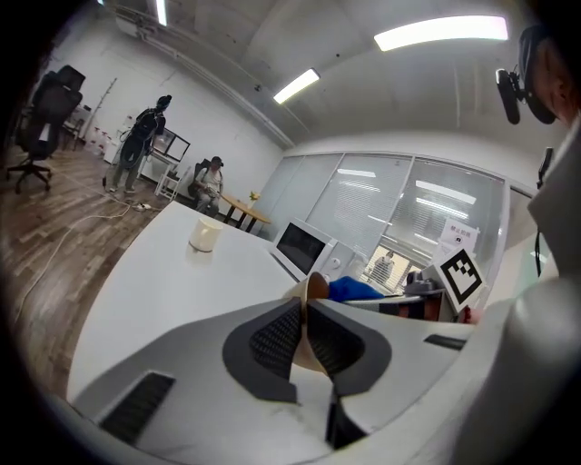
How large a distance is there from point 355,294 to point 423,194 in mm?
1569

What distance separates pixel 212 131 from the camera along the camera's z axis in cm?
241.6

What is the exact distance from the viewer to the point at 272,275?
1.740 feet

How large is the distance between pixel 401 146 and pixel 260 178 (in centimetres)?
320.4

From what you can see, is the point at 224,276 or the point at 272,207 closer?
the point at 224,276

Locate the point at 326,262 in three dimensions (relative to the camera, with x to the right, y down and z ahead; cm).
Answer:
(10.7, 13.3, 52.9)

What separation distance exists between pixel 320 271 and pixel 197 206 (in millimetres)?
2498

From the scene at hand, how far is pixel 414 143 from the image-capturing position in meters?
1.290

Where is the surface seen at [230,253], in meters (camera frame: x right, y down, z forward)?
(-0.264, 0.097, 0.485)

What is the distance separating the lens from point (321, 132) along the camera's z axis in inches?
110.16

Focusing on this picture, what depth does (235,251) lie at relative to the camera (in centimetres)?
53.6

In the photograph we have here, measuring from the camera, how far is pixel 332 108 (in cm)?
237.4

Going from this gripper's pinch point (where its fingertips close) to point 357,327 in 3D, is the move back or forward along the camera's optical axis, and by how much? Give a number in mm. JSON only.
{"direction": "back", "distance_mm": 49}

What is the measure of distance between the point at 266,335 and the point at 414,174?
6.068 ft

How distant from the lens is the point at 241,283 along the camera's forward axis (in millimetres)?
366

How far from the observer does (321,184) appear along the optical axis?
6.989 ft

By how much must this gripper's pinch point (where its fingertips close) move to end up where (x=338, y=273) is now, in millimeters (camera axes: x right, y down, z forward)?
(138, 118, 381)

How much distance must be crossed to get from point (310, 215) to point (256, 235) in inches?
54.97

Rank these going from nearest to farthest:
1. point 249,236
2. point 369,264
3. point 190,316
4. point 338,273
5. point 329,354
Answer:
point 329,354, point 190,316, point 338,273, point 249,236, point 369,264

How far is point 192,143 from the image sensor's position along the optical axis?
2.240 metres

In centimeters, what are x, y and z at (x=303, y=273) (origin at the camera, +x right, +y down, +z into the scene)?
(1.9, 19.8, 57.8)

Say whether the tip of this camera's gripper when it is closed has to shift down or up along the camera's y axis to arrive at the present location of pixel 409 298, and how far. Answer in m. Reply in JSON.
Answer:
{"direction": "down", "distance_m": 0.025}

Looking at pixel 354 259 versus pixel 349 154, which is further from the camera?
pixel 349 154

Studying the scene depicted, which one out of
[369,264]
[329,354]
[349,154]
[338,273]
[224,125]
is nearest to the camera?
[329,354]

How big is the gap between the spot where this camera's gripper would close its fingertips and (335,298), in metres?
0.084

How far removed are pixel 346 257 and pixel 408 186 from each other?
136.3cm

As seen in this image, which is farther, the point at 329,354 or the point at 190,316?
the point at 190,316
